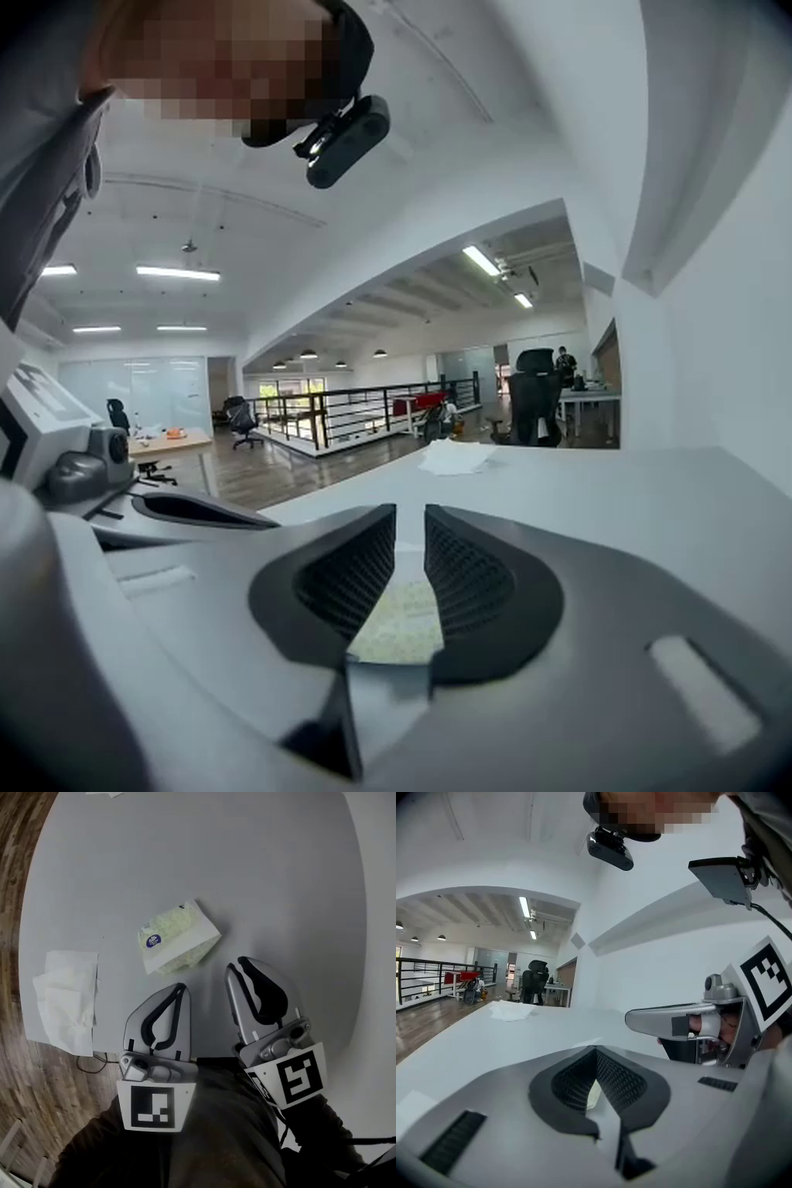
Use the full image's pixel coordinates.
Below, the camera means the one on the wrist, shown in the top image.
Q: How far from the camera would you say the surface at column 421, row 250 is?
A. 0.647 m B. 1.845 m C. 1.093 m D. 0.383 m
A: B
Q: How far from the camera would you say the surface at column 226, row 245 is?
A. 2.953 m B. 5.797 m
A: A
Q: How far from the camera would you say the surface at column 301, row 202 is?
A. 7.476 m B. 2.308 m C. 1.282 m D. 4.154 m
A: B
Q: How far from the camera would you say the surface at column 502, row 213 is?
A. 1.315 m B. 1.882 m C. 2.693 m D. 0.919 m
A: A
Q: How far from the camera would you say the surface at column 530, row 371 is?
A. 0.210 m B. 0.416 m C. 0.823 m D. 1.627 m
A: D
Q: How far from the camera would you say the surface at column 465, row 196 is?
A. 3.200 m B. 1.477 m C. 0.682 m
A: B
